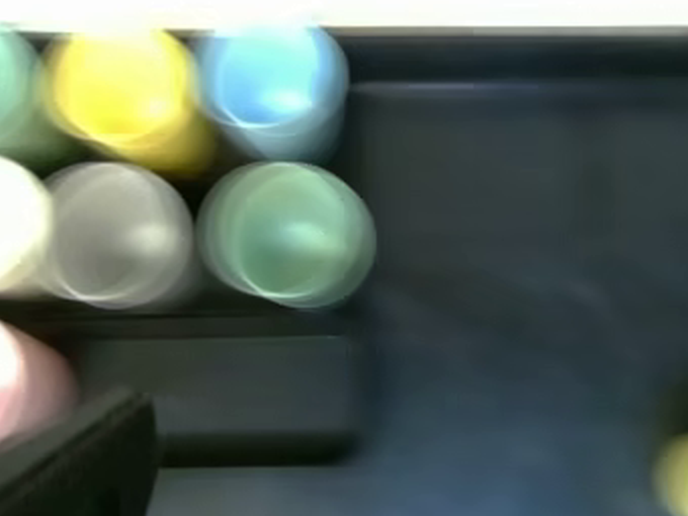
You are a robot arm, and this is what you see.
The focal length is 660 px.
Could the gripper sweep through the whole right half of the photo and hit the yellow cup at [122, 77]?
no
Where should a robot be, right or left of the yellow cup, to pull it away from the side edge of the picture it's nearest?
right
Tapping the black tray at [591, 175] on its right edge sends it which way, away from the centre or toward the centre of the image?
toward the centre
